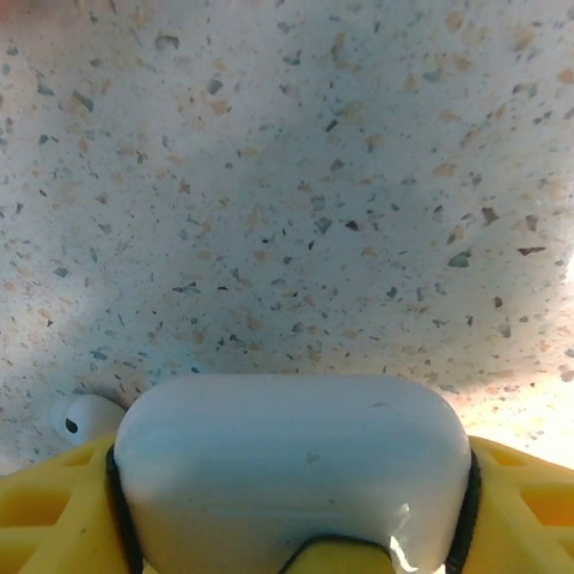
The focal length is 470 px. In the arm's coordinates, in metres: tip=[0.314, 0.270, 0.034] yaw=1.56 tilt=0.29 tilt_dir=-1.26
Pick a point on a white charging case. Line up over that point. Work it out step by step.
White charging case: at (287, 466)
Spot straight below the gripper: (295, 465)
Error right in the image ≈ 0.004 m
Error up in the image ≈ 0.020 m
Image right, in the arm's axes = (cos(yaw), sin(yaw)) = (cos(1.56), sin(1.56)) = (0.011, 1.000)
Image up, in the arm's axes = (-sin(yaw), cos(yaw)) = (-1.000, 0.011)
Move = error right × image right + error up × image up = 0.004 × (0.011, 1.000) + 0.020 × (-1.000, 0.011) = (-0.020, 0.004) m
New position = tip + move = (0.314, 0.270) + (-0.020, 0.004) = (0.294, 0.274) m
Length of the move = √((-0.020)² + 0.004²) = 0.02040 m
Already lined up (within 0.02 m)? 0.02040 ≥ 0.02, so no
